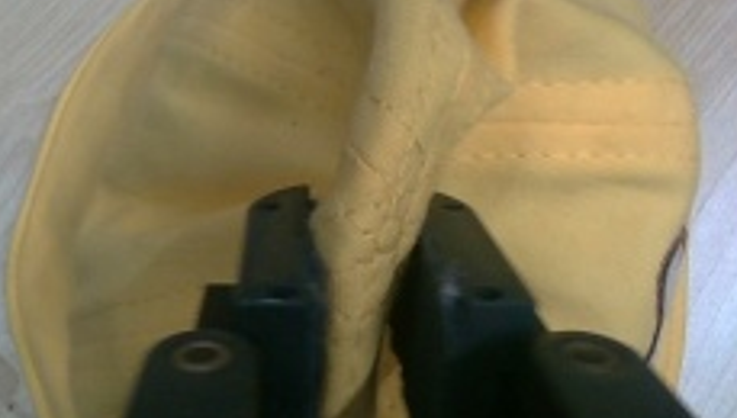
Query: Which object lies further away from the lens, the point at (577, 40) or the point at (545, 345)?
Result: The point at (577, 40)
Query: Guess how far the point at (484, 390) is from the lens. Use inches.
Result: About 3.1 in
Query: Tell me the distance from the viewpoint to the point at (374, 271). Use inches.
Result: About 3.5 in
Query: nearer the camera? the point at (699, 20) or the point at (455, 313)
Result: The point at (455, 313)
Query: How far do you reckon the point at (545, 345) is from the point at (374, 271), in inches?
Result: About 0.9 in
